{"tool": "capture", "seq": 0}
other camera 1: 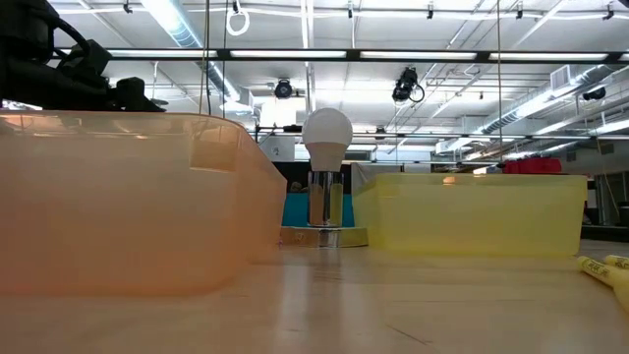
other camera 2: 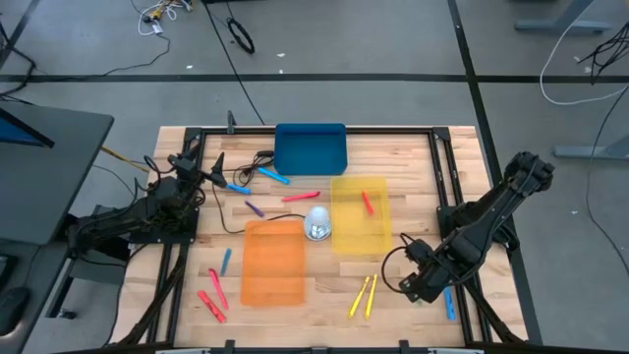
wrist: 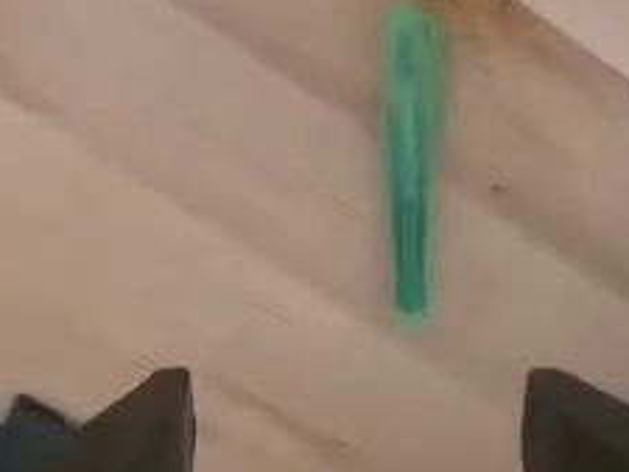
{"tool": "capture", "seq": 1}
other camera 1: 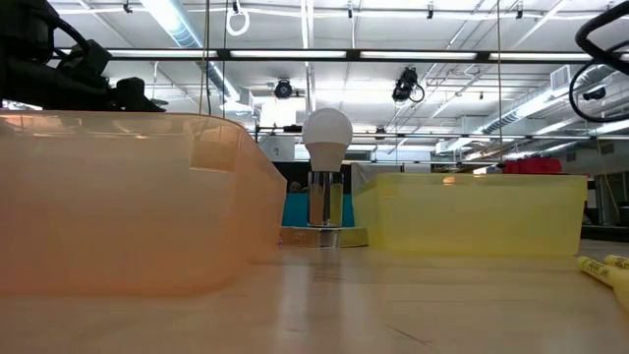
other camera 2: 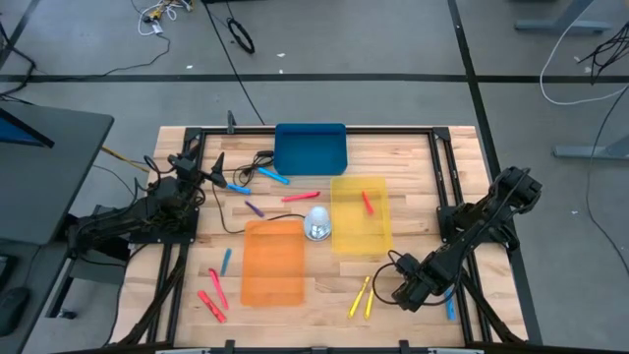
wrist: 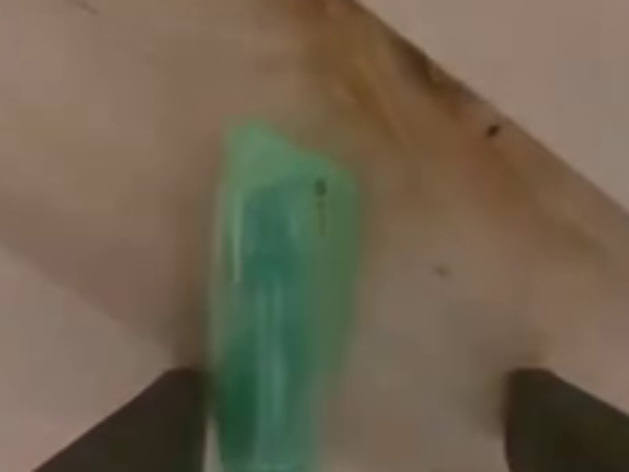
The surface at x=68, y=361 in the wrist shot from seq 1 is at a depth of 4.2 inches.
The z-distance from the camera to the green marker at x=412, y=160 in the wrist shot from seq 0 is 8.9 inches.
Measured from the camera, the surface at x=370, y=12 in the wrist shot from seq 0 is 8.5 inches away.
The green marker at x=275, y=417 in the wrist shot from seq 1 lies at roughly 4.2 inches from the camera.
